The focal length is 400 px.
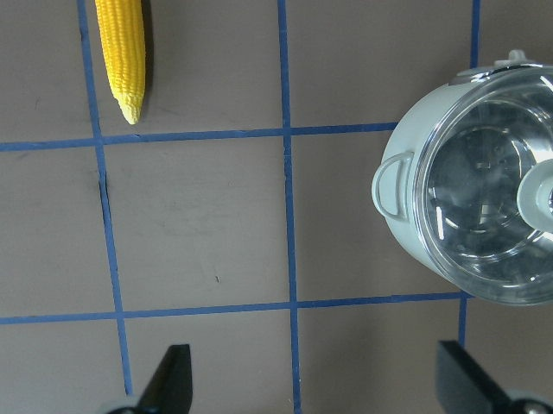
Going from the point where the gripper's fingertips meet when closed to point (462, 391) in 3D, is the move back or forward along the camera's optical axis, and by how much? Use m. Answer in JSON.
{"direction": "back", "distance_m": 0.037}

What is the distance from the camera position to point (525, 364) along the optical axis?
586mm

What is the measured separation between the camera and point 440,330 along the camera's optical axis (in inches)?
22.50

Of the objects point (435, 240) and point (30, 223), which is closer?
point (435, 240)

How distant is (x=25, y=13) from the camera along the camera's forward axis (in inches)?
18.91

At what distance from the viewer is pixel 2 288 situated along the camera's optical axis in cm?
54.1

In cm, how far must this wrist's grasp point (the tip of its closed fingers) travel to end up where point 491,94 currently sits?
34.9

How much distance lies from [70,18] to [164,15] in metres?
0.114

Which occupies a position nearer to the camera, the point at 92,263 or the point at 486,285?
the point at 486,285

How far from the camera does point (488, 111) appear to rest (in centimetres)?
45.6

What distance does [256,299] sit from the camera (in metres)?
0.555

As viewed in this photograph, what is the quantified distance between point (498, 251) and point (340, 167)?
0.214 metres

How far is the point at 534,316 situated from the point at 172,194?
21.18 inches

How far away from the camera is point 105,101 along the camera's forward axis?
19.78 inches

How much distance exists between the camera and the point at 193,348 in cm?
56.5

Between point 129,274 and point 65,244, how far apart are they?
0.092 meters

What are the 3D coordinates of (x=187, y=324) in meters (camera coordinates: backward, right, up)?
(-0.558, -0.129, -0.166)

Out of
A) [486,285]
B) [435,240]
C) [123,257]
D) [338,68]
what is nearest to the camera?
[435,240]

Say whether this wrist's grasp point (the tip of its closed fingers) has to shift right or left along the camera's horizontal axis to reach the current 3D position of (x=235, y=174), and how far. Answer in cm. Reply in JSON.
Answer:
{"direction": "left", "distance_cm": 7.0}

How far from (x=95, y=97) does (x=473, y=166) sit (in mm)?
478

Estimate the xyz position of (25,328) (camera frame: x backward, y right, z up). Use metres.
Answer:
(-0.552, -0.353, -0.170)

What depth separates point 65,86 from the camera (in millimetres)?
498

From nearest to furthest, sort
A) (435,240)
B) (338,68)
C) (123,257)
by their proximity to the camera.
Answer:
(435,240) → (338,68) → (123,257)

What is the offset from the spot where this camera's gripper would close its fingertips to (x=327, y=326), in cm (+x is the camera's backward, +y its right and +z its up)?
(-40.4, 5.5, -11.2)

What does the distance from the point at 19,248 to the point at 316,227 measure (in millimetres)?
398

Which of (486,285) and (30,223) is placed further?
(30,223)

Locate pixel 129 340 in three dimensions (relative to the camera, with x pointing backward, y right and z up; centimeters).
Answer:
(-56.0, -21.2, -18.8)
